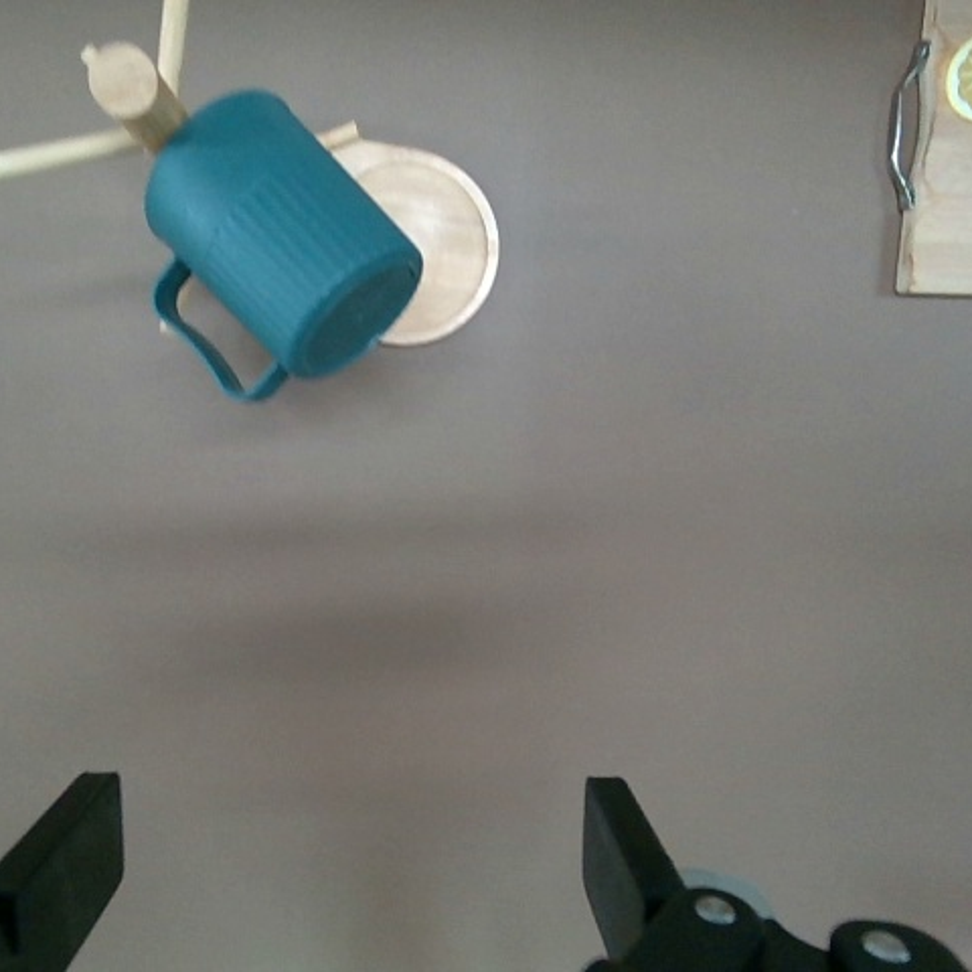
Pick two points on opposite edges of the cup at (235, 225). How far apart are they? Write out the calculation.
Physical span ≈ 12.6 cm
Edges: (165, 148), (356, 358)
Apparent span = √((356 - 165)² + (358 - 148)²) = 284 px
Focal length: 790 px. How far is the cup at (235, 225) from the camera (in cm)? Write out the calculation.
Depth = focal length · physical span / apparent span = 790 · 12.6 / 284 = 35.0 cm
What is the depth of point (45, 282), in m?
0.558
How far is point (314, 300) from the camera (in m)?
0.326
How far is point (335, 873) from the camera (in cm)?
65.3
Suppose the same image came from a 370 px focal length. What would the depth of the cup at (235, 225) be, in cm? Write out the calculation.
Depth = focal length · physical span / apparent span = 370 · 12.6 / 284 = 16.4 cm
